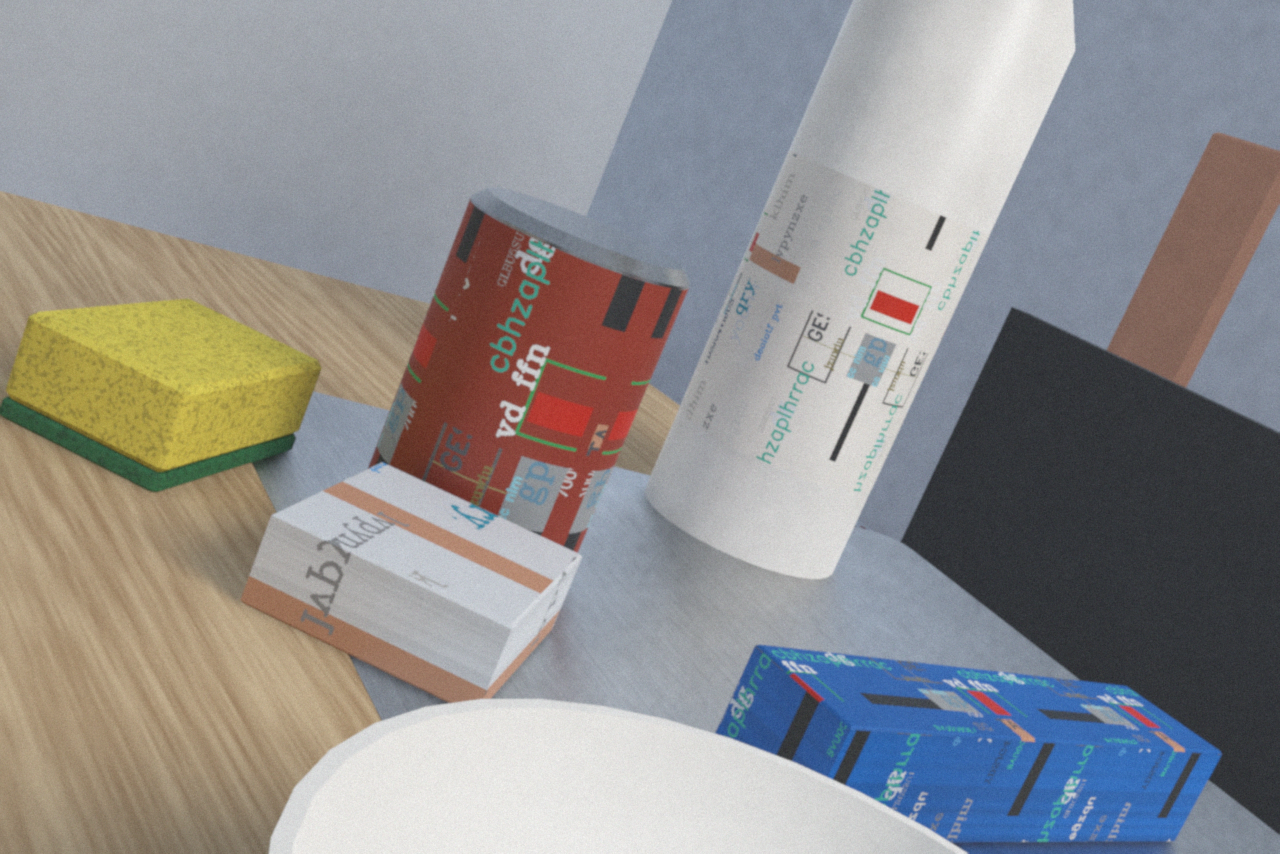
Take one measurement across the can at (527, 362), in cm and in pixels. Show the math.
Physical size: about 7.1 cm
Opposite edges: (424, 321), (638, 407)
Size in the image = sqrt((638 - 424)^2 + (407 - 321)^2) = 231 px
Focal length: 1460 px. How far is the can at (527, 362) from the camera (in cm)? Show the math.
Distance = focal length * physical size / size in the image = 1460 * 7.1 / 231 = 44.9 cm
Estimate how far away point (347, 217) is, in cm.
86.4
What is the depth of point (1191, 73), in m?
4.137
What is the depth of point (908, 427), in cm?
466.2
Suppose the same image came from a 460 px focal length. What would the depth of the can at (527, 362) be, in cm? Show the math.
Distance = focal length * physical size / size in the image = 460 * 7.1 / 231 = 14.1 cm
